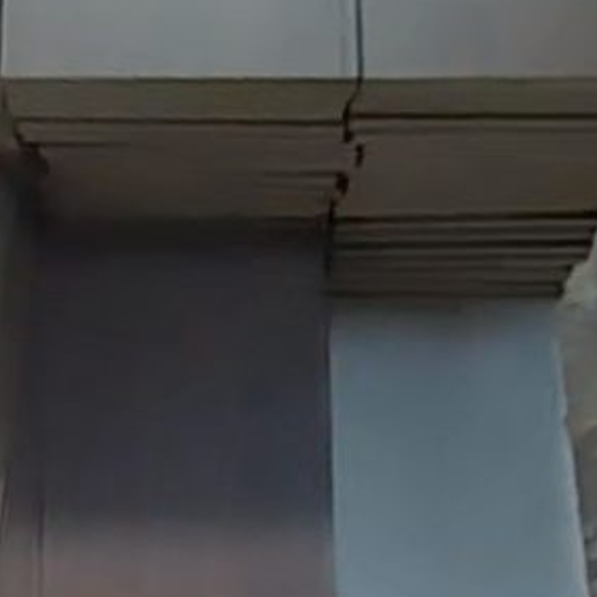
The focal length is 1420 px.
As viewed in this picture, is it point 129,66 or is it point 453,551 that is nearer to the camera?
point 129,66

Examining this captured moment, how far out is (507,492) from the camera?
116.3 cm

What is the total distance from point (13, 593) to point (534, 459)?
45.3 cm

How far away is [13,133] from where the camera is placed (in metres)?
0.887

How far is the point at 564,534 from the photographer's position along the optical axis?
1167 millimetres

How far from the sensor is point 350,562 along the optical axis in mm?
1129

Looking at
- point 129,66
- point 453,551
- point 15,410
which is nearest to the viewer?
point 129,66

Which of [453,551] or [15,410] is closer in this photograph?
[15,410]

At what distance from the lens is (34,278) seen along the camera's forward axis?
996mm

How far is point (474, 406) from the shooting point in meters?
1.190

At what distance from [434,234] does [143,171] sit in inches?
10.87

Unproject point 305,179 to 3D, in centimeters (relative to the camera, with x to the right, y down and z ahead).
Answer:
(0.5, -8.0, 96.3)

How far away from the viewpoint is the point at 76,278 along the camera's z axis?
100.5cm

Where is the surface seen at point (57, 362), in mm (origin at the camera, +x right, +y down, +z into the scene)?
(-170, 45, 999)

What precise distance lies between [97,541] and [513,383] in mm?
402

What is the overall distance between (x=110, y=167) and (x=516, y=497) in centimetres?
44.5

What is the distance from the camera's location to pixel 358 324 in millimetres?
1202

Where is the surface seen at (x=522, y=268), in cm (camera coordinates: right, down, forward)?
(18.3, -2.5, 117.9)

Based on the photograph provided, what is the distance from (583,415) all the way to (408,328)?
0.257 metres

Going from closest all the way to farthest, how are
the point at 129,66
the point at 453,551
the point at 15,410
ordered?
the point at 129,66 → the point at 15,410 → the point at 453,551

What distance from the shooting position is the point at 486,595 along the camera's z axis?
1128 millimetres

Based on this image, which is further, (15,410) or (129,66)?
(15,410)

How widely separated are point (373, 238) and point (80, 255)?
0.797 feet
